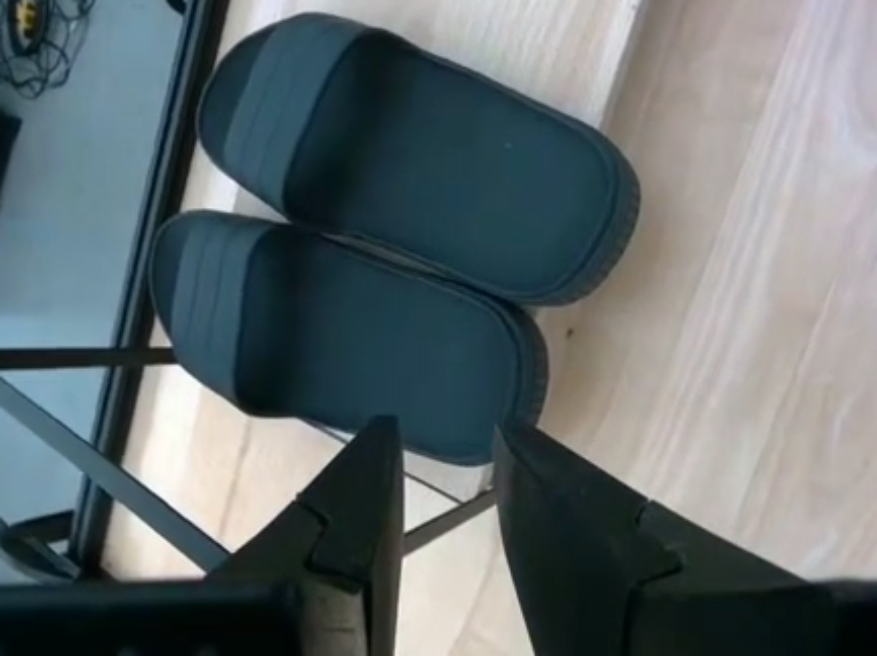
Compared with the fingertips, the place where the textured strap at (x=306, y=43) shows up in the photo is higher.
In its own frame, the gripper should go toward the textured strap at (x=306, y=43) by 4.6 centimetres left and 7.4 centimetres up.
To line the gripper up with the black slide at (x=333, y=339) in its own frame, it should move 3.6 centimetres left and 5.6 centimetres down.
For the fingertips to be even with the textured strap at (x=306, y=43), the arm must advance 21.5 centimetres.
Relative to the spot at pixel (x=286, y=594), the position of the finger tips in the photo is higher.
